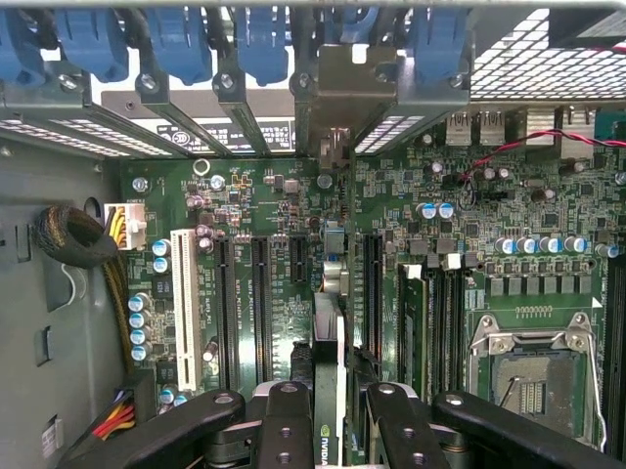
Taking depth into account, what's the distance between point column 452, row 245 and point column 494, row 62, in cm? around 10.9 centimetres
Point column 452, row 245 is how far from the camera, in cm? around 21.6 centimetres
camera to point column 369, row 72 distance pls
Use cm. around 10.2 centimetres
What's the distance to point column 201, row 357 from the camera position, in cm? around 21.4 centimetres
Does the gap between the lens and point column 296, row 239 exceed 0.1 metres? yes
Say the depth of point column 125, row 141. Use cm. around 15.4 centimetres
